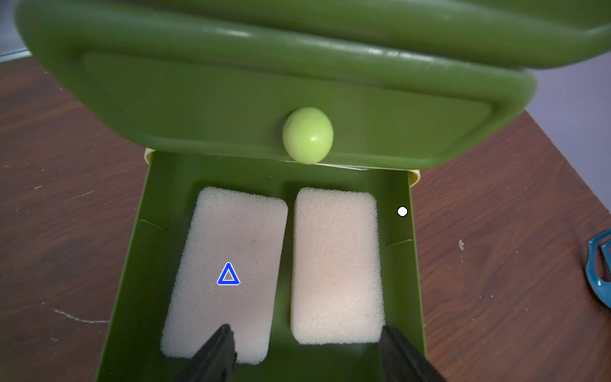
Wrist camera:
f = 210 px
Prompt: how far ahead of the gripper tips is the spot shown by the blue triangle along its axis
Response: 2.1 inches.

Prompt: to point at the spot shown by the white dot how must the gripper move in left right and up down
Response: Right: 3.2 inches, up: 0.1 inches.

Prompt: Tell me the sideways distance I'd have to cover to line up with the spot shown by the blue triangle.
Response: Left: 2.1 inches.

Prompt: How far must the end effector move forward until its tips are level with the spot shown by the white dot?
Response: 3.8 inches.

